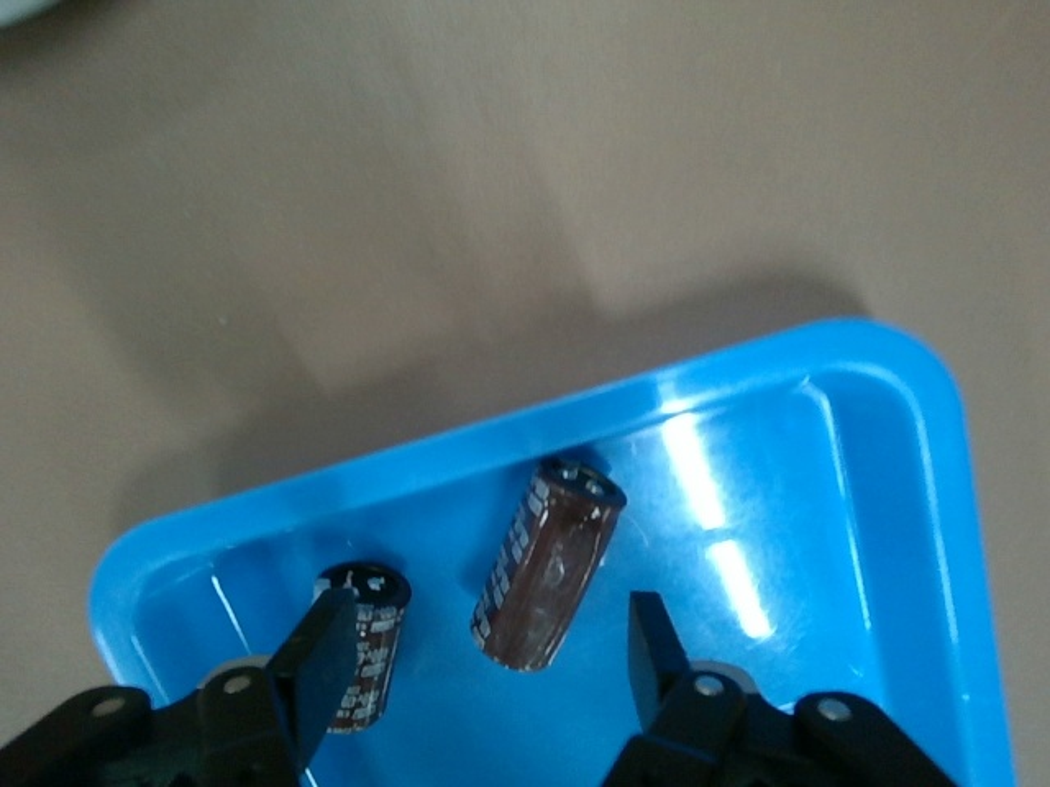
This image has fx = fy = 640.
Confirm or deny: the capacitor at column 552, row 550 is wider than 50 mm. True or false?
False
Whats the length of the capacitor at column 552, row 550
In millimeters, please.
About 66 mm.
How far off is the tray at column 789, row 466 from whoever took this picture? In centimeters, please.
Roughly 20.8 cm.
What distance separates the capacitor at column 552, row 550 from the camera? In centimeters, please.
The depth is 18.5 cm.
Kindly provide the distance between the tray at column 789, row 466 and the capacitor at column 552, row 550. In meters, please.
About 0.085 m, straight-line.
